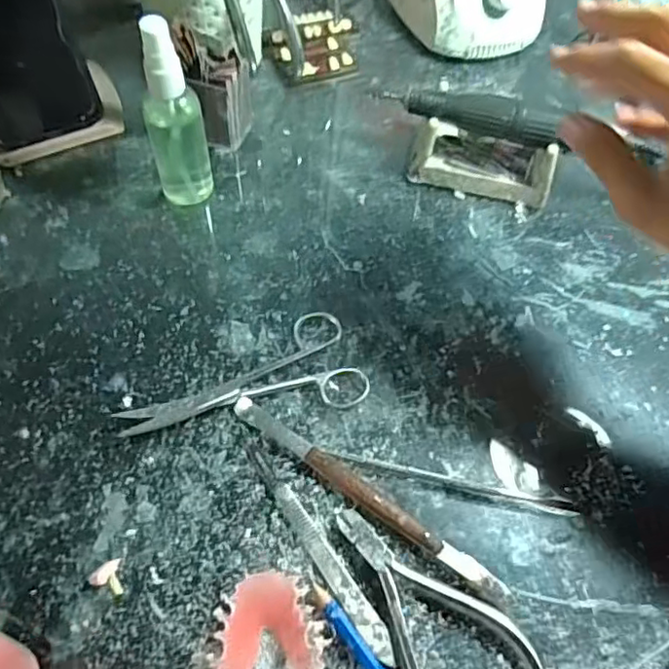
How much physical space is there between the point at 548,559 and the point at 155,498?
0.206m

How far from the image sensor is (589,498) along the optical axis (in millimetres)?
324

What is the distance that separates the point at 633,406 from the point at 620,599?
0.114 m

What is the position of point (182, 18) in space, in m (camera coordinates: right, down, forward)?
(-0.103, -0.213, 0.430)

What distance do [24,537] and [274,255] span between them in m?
0.217

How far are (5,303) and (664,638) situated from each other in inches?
16.00

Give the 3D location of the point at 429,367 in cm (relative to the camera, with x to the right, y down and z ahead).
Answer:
(5.7, 2.0, 36.3)

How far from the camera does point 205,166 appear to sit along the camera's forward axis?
41.5cm

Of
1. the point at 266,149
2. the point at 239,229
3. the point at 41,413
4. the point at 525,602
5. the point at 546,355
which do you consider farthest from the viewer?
the point at 266,149

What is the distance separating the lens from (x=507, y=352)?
370 mm

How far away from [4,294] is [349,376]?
217 millimetres

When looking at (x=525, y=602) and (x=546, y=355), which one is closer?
(x=525, y=602)

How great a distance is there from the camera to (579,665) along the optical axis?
0.278 meters

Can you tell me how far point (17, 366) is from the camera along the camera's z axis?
347 millimetres

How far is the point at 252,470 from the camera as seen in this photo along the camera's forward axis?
1.055ft

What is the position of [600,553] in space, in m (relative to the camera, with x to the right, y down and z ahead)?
(0.138, 0.114, 0.308)

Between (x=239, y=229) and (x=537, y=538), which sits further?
(x=239, y=229)

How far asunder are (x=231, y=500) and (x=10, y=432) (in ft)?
0.415

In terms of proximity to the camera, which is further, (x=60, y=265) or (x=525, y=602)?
(x=60, y=265)

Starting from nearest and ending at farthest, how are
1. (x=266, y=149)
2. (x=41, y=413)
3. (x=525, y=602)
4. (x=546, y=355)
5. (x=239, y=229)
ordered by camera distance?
1. (x=525, y=602)
2. (x=41, y=413)
3. (x=546, y=355)
4. (x=239, y=229)
5. (x=266, y=149)

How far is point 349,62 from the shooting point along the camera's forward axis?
500mm

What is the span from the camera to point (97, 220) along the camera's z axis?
16.16 inches

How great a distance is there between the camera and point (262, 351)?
362 mm
